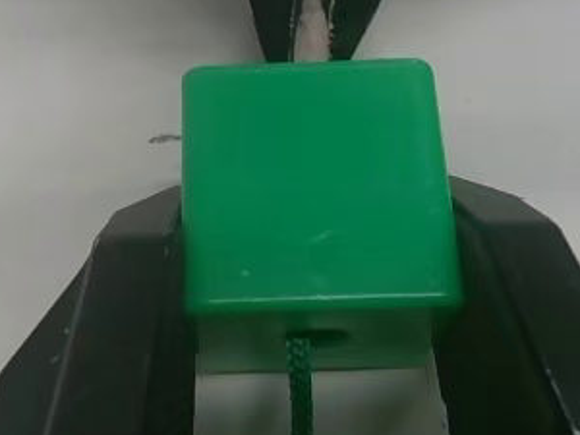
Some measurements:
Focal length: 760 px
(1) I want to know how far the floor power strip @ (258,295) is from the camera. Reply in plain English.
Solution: There isn't a floor power strip in this view.
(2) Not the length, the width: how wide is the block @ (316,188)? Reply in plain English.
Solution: About 1.1 inches, judging by the image.
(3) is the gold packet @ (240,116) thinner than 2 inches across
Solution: I can't find the gold packet in this picture.
